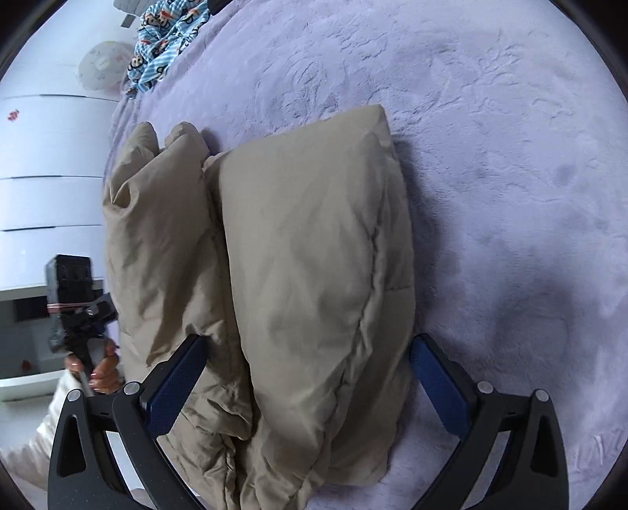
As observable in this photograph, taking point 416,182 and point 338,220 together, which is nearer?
point 338,220

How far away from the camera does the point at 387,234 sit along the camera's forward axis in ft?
0.28

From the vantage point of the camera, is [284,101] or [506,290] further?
[284,101]

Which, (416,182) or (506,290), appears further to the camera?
(416,182)

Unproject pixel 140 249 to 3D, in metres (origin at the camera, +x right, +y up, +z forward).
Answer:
(-0.091, 0.010, 0.107)

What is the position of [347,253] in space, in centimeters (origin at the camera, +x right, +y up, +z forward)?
(1.4, 0.5, 8.3)

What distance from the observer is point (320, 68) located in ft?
0.42

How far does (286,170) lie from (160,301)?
0.311 feet

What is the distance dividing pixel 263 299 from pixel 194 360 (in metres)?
0.05

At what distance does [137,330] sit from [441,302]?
171 millimetres

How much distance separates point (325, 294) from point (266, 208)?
0.04 metres

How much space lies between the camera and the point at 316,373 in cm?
8.6

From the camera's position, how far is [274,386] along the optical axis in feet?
0.31

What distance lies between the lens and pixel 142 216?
105 mm

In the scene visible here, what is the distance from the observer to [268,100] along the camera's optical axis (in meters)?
0.16

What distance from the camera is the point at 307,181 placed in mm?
89

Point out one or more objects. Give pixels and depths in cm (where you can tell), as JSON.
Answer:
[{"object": "jacket", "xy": [306, 267], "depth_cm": 8.7}, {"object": "blue patterned cloth", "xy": [165, 42]}]

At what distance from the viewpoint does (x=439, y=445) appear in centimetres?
9.2
